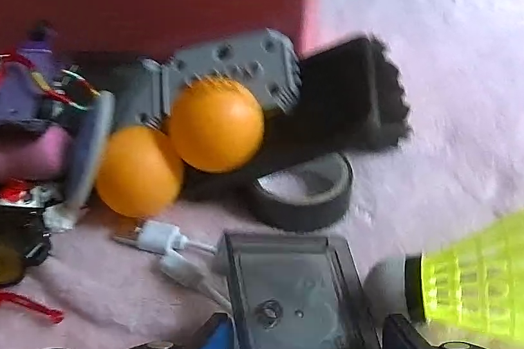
Input: To crop this photo so the ball at <215, 123> stays in but the tape roll at <309, 195> is cut off, which side should I trim from, left or right?
Options: right | left
Output: right
Input: Would sliding the tape roll at <309, 195> leftward in the image start closing the horizontal gap to the ball at <215, 123>?
Options: yes | no
Output: yes
Input: Seen through the front of a slide of this image, which side holds the box at <116, 7>, left or right?
Options: right | left
Output: left
Input: Suppose a fan blew on the box at <116, 7> from the side that faces the centre of the picture. Which way would it get pushed, right or left?
Options: left | right
Output: left
